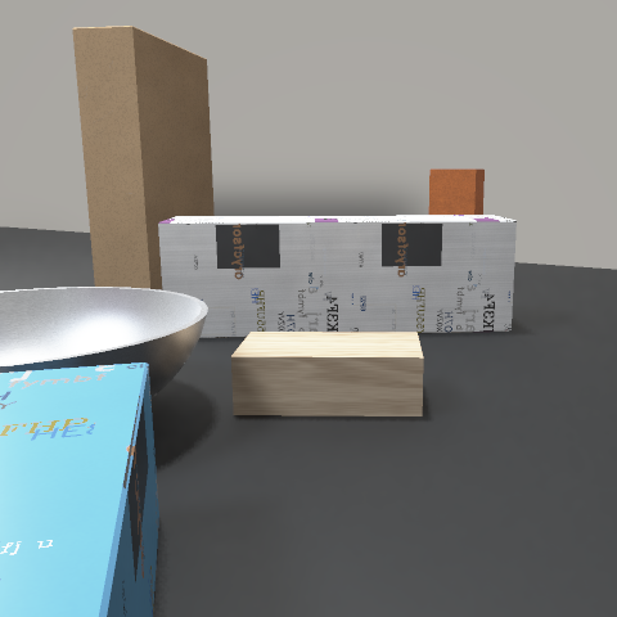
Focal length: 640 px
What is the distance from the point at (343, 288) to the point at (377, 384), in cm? 14
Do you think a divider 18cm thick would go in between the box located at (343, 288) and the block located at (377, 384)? no
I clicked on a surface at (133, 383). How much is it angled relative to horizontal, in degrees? 0
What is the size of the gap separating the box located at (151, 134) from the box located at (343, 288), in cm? 8
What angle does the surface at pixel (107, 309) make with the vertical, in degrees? 25
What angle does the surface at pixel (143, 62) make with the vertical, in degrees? 0
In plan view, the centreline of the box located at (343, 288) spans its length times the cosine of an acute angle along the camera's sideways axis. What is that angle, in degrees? 0
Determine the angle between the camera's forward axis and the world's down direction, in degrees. 78
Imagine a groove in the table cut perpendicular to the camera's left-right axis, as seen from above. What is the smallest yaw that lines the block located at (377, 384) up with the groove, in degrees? 84
